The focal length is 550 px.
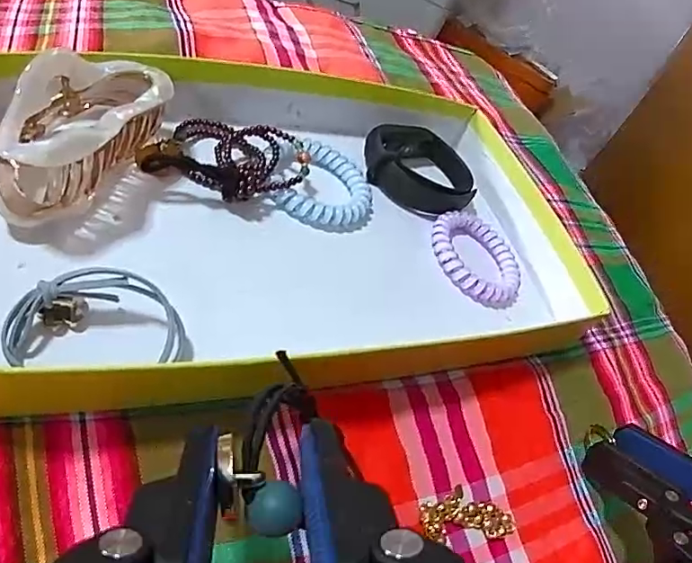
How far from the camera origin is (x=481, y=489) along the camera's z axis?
0.200 m

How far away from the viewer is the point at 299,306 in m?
0.211

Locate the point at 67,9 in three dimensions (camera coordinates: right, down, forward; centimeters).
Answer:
(-15.8, -16.4, 26.8)

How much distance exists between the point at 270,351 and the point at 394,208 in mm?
114

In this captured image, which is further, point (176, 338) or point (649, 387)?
point (649, 387)

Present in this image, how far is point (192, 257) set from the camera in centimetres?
20.3

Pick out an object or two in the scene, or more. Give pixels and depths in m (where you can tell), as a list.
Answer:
- teal bead (276, 508): 0.115 m
- black cord hair tie (278, 423)

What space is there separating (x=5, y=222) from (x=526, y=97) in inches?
47.83

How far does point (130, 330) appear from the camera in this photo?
0.173m

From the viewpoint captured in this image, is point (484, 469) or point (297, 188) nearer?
point (484, 469)

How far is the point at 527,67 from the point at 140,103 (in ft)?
3.765

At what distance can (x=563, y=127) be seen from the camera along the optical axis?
1.413 meters

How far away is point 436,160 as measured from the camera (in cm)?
31.7

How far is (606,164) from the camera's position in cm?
137.3

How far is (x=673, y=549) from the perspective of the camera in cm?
16.2

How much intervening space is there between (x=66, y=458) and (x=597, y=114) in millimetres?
1536

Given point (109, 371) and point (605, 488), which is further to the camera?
point (605, 488)

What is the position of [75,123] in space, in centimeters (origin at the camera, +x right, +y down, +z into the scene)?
(-9.5, -5.8, 17.5)
